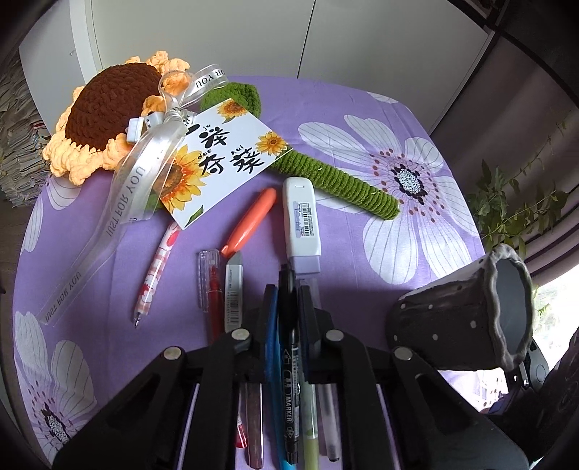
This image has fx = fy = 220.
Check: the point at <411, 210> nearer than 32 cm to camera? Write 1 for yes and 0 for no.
1
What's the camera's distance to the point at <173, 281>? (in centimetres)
~14.0 cm
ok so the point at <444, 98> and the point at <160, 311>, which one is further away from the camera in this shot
the point at <444, 98>
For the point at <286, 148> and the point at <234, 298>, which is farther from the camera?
the point at <286, 148>
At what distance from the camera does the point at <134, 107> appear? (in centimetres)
~14.7 cm
